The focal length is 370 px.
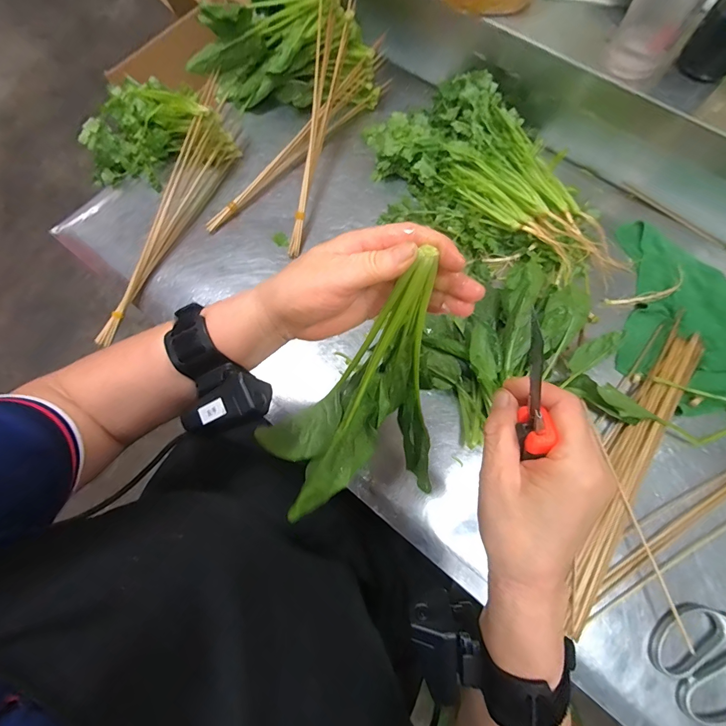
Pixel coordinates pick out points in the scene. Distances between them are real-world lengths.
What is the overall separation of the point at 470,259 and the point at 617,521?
0.370 meters

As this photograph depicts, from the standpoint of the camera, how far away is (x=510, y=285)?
0.506 meters

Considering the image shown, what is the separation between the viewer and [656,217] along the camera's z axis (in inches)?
22.15

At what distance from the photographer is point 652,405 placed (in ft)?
1.468

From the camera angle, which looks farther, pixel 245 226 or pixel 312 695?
pixel 245 226

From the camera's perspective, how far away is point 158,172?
561 mm

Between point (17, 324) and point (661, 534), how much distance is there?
1.793m

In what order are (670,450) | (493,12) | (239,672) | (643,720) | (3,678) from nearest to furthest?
1. (3,678)
2. (239,672)
3. (643,720)
4. (670,450)
5. (493,12)

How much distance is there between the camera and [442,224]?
529 millimetres

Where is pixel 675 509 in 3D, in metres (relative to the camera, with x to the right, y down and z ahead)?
(0.364, 0.171, 0.426)

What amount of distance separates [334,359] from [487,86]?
44.6 cm

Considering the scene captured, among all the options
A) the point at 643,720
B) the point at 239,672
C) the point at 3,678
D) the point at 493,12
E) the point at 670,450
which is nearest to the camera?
the point at 3,678

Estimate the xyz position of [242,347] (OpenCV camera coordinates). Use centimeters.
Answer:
(-9.2, -1.1, 27.7)

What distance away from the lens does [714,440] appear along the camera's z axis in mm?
451

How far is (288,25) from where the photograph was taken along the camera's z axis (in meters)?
0.542

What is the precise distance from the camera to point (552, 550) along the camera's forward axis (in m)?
0.198

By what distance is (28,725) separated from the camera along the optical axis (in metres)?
0.117

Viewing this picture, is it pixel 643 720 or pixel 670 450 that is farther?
pixel 670 450

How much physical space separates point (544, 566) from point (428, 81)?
2.578 ft

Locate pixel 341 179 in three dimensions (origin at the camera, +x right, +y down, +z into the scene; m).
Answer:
(-0.034, -0.286, 0.584)

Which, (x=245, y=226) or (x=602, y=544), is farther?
(x=245, y=226)

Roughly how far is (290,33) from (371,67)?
0.126 metres

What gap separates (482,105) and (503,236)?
19.2 cm
